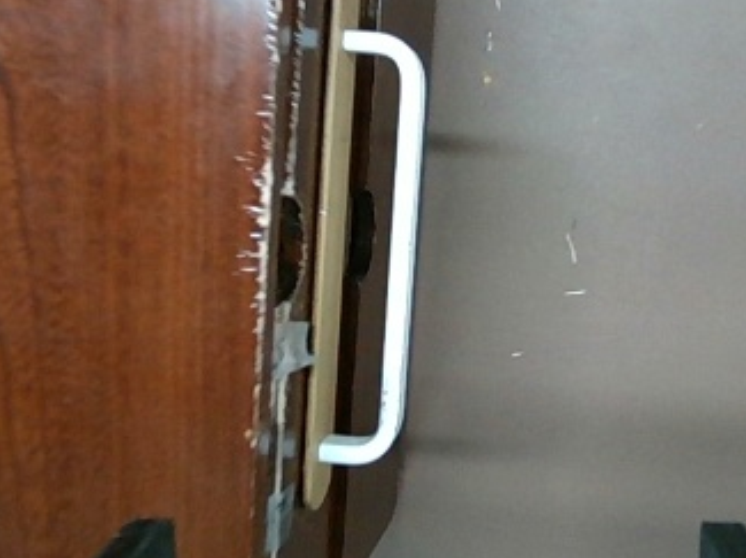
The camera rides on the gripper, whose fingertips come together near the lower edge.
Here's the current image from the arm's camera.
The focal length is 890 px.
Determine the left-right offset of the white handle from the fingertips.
left 50 mm
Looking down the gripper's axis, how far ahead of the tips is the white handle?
172 mm
